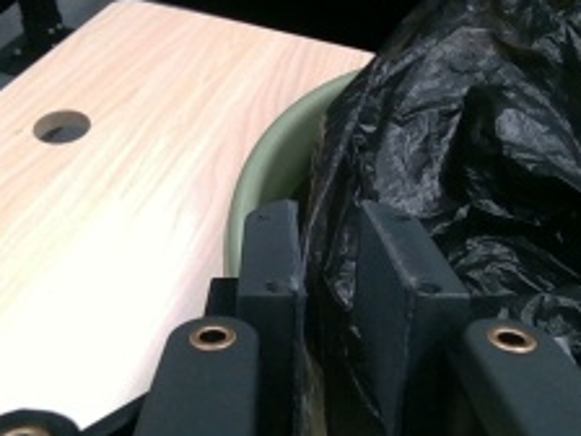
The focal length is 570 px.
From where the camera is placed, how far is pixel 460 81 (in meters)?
0.218

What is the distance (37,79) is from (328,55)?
0.988 ft

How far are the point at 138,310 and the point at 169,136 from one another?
0.185 metres

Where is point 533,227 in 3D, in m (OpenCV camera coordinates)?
(0.088, 0.003, 0.207)

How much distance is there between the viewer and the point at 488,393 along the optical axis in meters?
0.066

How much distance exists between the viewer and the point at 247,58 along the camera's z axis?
60.0 centimetres

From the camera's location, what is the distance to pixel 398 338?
8.1 cm

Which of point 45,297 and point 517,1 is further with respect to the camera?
point 45,297

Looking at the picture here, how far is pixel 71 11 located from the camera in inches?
71.83

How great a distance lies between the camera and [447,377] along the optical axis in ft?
0.258

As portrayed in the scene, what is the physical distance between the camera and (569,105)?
21.6 centimetres

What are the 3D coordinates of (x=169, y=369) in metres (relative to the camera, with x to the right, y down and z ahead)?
(-0.014, 0.018, 0.065)

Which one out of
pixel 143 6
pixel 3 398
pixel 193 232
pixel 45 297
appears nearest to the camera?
pixel 3 398

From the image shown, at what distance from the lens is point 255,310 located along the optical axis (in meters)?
0.078

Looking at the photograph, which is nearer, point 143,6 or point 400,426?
point 400,426

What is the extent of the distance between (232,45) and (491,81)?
1.451ft

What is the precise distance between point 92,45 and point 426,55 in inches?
18.54

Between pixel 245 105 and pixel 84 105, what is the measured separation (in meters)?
0.151

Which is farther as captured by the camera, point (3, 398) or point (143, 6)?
point (143, 6)

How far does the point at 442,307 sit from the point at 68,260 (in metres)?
0.366

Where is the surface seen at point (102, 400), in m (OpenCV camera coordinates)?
(-0.110, 0.107, 0.329)

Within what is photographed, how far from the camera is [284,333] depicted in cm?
8.0

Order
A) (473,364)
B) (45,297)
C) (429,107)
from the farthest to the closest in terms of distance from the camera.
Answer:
(45,297)
(429,107)
(473,364)
